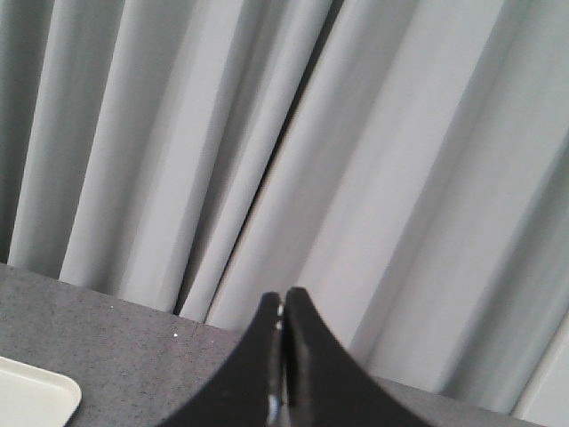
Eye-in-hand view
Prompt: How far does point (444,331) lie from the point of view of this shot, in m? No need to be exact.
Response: ~0.72 m.

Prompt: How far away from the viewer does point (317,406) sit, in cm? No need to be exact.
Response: ~6 cm.

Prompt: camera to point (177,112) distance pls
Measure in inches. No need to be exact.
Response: ~25 in.

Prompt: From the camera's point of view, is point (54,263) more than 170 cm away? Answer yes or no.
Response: No.

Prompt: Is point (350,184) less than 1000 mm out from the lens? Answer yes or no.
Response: Yes.

